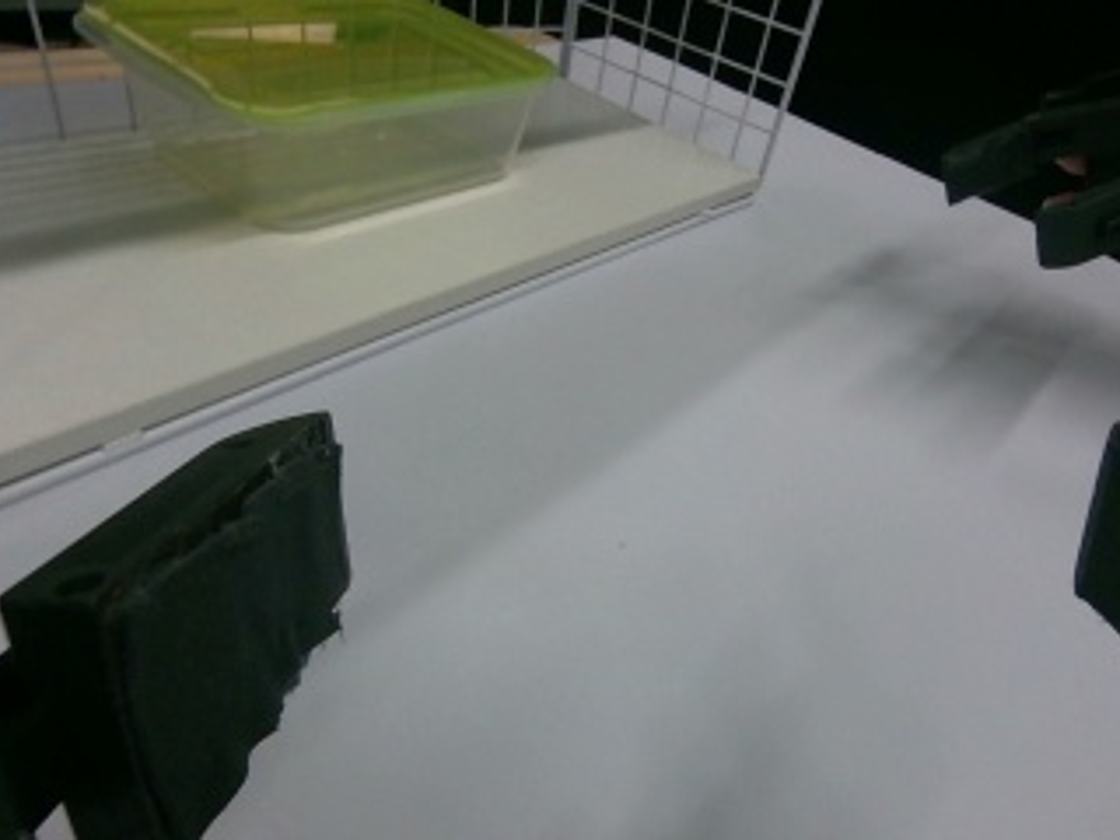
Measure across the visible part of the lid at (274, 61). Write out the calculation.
Actual span ≈ 15.2 cm
Edges: (127, 61), (547, 61)
Apparent span = 547 - 127 = 420 px
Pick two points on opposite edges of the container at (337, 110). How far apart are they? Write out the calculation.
Actual span ≈ 14.8 cm
Edges: (138, 115), (526, 115)
Apparent span = 526 - 138 = 388 px
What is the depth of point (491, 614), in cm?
19.0
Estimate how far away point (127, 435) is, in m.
0.200
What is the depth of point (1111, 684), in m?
0.216
